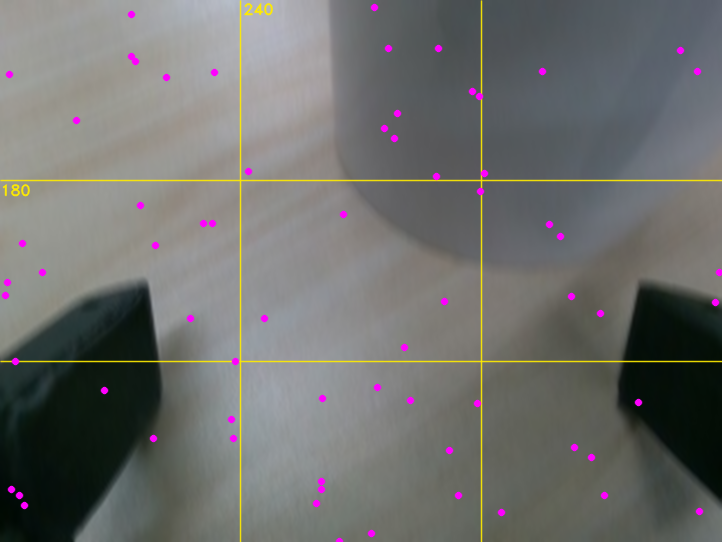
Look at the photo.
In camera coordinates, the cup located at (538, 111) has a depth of 7.0 cm.
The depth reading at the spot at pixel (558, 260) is 11.0 cm.
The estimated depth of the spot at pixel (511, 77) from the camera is 6.6 cm.
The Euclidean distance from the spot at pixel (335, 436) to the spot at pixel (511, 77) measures 7.0 cm.
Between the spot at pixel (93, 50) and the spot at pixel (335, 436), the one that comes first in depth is the spot at pixel (335, 436).
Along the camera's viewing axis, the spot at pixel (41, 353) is 6.0 cm out.
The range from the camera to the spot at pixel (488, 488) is 9.3 cm.
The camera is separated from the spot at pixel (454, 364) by 10.2 cm.
